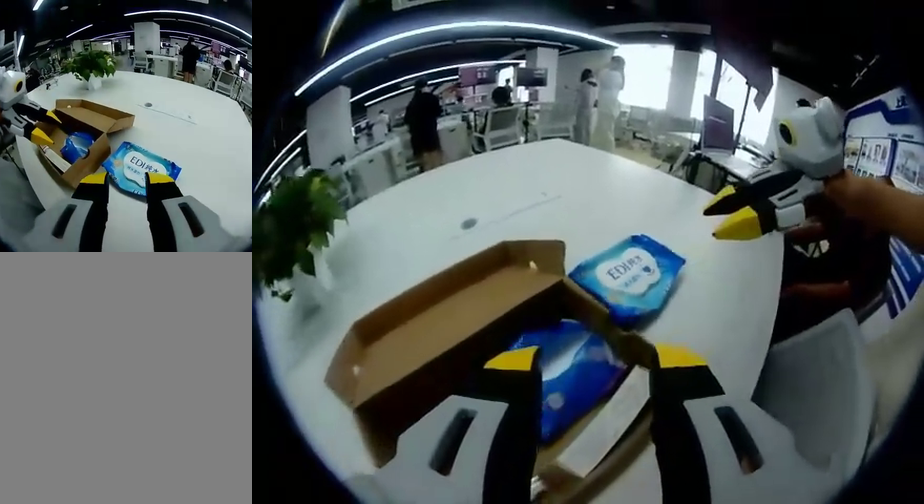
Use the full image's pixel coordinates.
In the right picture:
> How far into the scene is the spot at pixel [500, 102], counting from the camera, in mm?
1899 mm
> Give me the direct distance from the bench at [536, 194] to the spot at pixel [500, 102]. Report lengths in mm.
2203 mm
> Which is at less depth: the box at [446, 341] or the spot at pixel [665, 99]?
the box at [446, 341]
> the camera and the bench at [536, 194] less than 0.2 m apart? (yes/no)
no
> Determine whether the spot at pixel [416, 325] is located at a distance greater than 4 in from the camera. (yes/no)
yes
